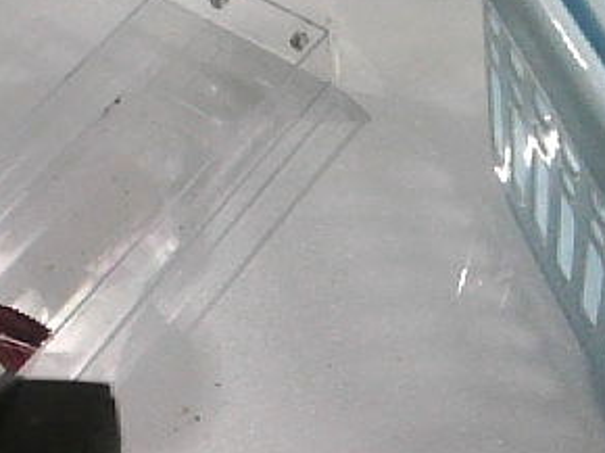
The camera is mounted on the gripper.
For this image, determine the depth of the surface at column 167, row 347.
40.0 centimeters.
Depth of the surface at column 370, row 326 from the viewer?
39.6 centimeters.
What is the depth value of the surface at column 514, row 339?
38.6 centimeters.
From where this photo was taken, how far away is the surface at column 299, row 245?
41.8 centimeters.
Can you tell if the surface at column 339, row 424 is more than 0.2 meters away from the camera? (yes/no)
Yes.
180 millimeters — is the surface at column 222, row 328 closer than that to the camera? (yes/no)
No.
